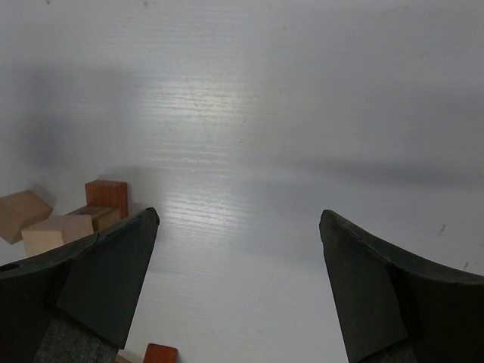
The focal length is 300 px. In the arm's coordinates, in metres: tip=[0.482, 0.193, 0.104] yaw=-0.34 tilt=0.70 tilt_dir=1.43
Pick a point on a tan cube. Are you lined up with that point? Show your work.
Tan cube: pixel (54, 232)
Going straight down, the gripper lands at: (261, 182)
Offset right in the image: about -0.120 m
Offset up in the image: about -0.020 m
Image right, in the arm's axes = (cos(yaw), sin(yaw)) = (cos(-0.34), sin(-0.34)) = (0.943, -0.333)
Image up, in the arm's axes = (-sin(yaw), cos(yaw)) = (0.333, 0.943)
Move = offset right * image right + offset up * image up = -0.120 * (0.943, -0.333) + (-0.020) * (0.333, 0.943) = (-0.120, 0.021) m
Target = tip + move = (0.482, 0.193) + (-0.120, 0.021) = (0.362, 0.214) m
Length of the move = sqrt((-0.120)^2 + 0.021^2) = 0.122 m
Lined up (within 0.02 m)? 0.122 >= 0.02, so no
